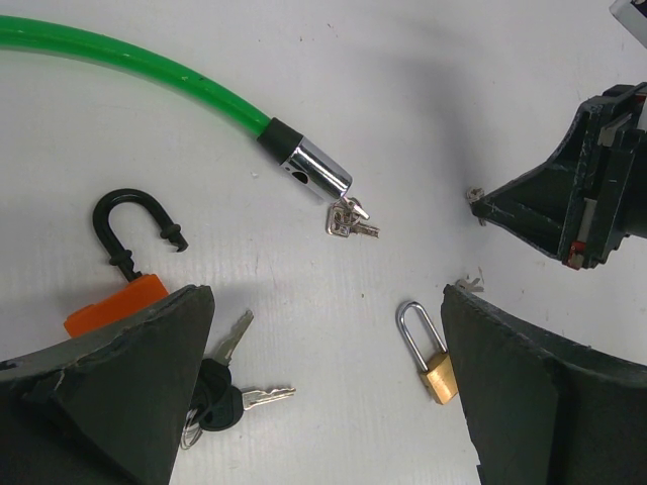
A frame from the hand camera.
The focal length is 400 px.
Input: If a cloth is pulled across the picture starting from the right edge, which gets covered first: the small silver key at pixel (255, 398) or the orange padlock at pixel (145, 290)?
1: the small silver key 2: the orange padlock
Output: 1
Input: Dragging both straight at the camera, does the brass padlock at pixel (437, 371) reach it after the orange padlock at pixel (145, 290)?
1: no 2: yes
Output: 2
Input: If the robot grabbed the small silver key at pixel (255, 398) when it meant to grab the orange padlock at pixel (145, 290), did it err to the left or right?
1: left 2: right
Output: 2
Input: Which has less clearance from the photo's bottom edge, the orange padlock at pixel (145, 290) or the small silver key at pixel (255, 398)?
1: the orange padlock 2: the small silver key
Output: 2
